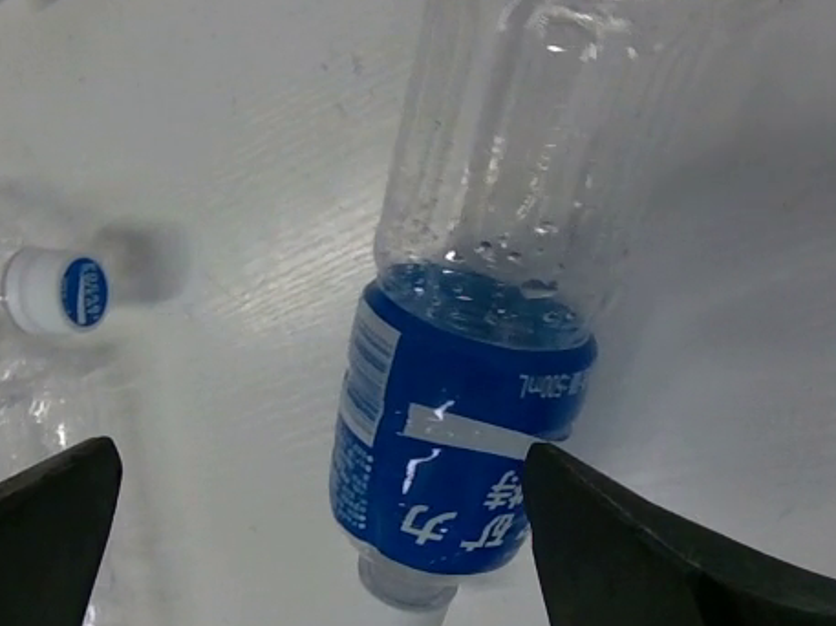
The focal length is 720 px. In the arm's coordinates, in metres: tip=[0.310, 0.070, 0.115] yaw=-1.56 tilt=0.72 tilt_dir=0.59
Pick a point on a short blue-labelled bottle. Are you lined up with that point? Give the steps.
Short blue-labelled bottle: pixel (538, 79)
Where the gripper would land if lowered vertically: (383, 407)
Offset right in the image ~ 0.021 m
Offset up in the image ~ 0.081 m
Image right, in the arm's axes = (cos(yaw), sin(yaw)) = (cos(-1.56), sin(-1.56)) = (0.011, -1.000)
Image up, in the arm's axes = (-sin(yaw), cos(yaw)) = (1.000, 0.011)
Move = offset right * image right + offset up * image up = 0.021 * (0.011, -1.000) + 0.081 * (1.000, 0.011) = (0.081, -0.020) m
Goal = tip + move = (0.310, 0.070) + (0.081, -0.020) = (0.391, 0.050) m
Distance to move = sqrt(0.081**2 + (-0.020)**2) = 0.083 m
Lined up (within 0.02 m)? 0.083 >= 0.02, so no
